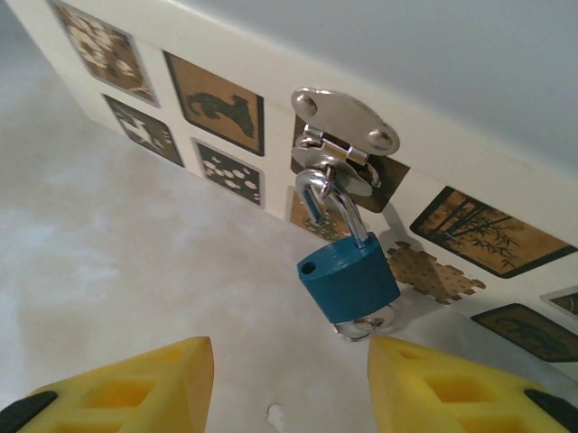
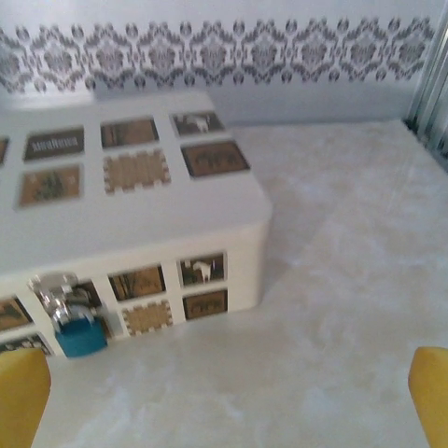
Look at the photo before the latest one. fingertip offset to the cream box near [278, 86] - 3 mm to the left, 66 mm up, 7 mm forward
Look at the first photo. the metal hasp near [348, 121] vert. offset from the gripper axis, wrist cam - 60 mm up
